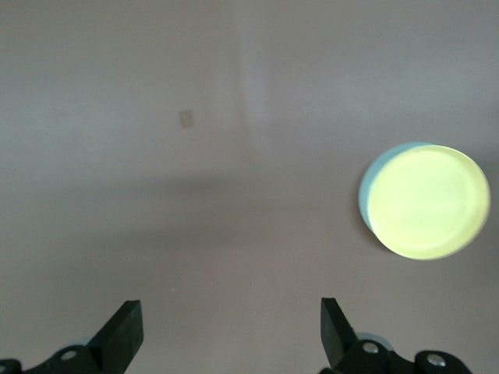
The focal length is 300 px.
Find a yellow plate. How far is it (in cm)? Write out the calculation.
Location: (429, 202)
Edge pixels: (385, 245), (471, 159)
Span in pixels = sqrt((471 - 385)^2 + (245 - 159)^2) = 122 px
True span ≈ 18.5 cm
Depth = focal length * true span / span in pixels = 300 * 18.5 / 122 = 45.5 cm
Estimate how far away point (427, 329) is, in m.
0.549
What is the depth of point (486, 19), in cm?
45.5
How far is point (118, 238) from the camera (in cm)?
56.2
